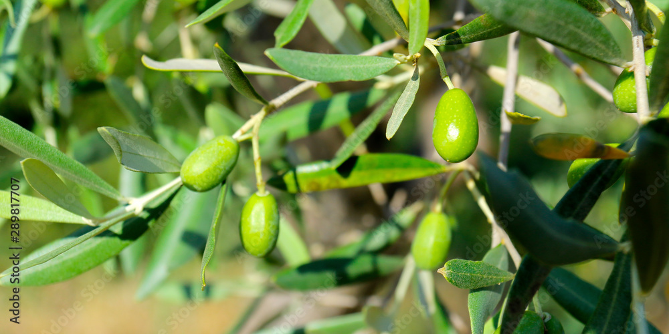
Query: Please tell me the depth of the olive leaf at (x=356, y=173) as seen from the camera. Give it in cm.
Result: 18.1 cm
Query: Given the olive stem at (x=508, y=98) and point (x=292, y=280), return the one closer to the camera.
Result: the olive stem at (x=508, y=98)
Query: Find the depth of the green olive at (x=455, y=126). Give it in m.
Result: 0.132 m
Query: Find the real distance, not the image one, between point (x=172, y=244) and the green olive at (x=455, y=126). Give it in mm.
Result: 140 mm
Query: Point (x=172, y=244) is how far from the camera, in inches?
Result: 8.7 in
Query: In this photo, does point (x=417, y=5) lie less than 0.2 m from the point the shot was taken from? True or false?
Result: true
